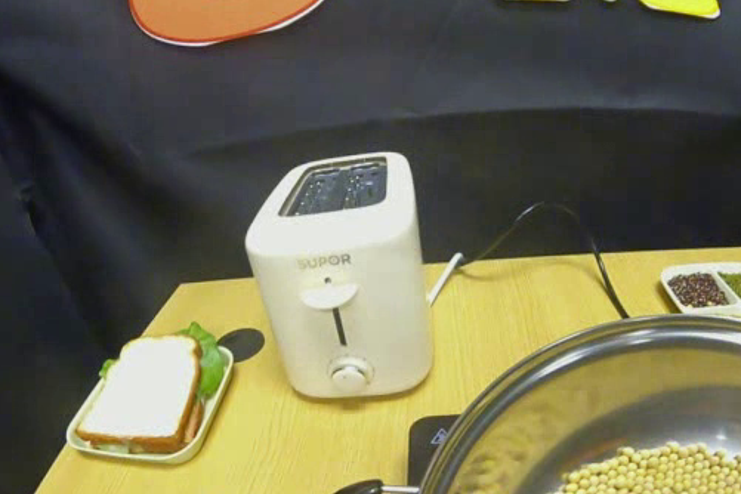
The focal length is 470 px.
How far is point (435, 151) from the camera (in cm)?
52.7
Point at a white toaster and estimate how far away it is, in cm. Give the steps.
Position in the image: (330, 243)
Opposite edges: (259, 288), (422, 268)
Size in the image = sqrt((422 - 259)**2 + (288 - 268)**2) = 164 px
Real size ~ 11.1 cm
Distance from the camera = focal length * real size / size in the image = 470 * 11.1 / 164 = 31.8 cm
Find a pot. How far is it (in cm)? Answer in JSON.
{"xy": [725, 383], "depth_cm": 20.3}
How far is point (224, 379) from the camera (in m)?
0.385
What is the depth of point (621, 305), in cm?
42.5
